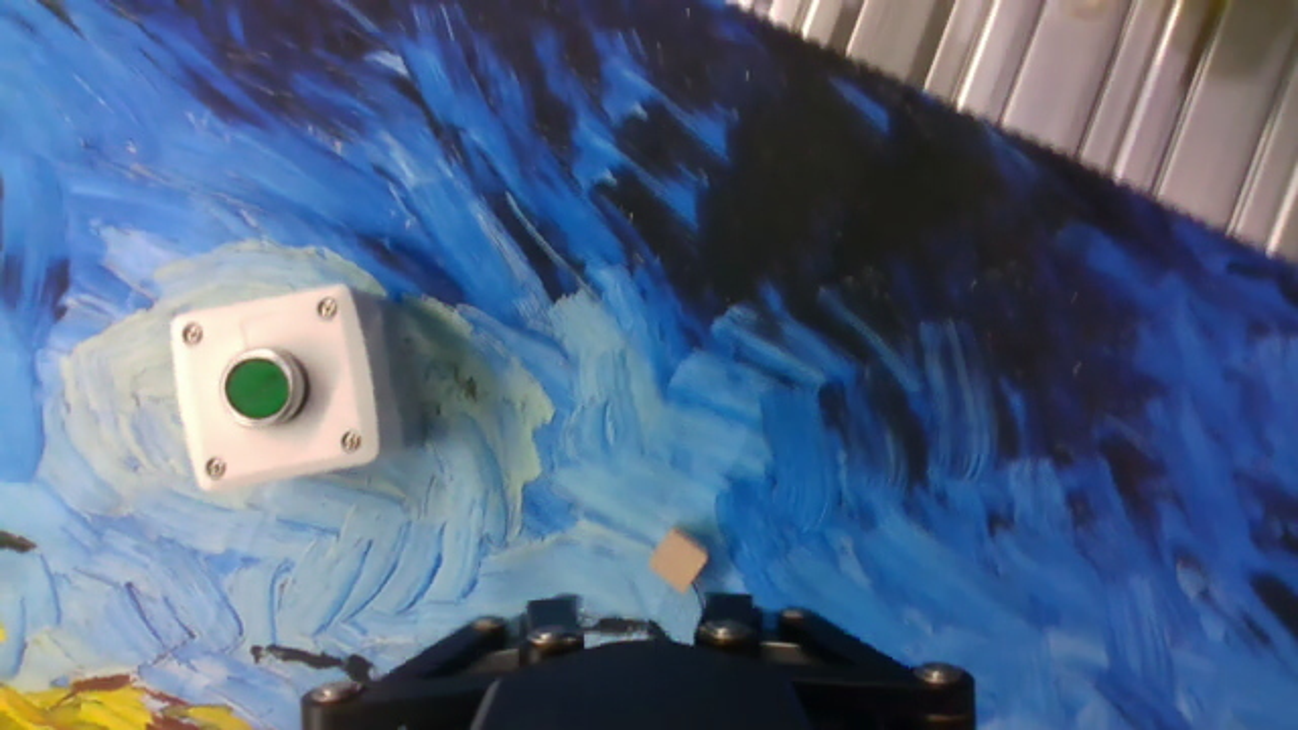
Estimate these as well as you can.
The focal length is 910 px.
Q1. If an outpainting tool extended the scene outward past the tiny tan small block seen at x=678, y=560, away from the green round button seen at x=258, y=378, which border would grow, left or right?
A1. Right

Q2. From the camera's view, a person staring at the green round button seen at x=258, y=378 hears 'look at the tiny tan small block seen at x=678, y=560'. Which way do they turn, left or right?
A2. Right

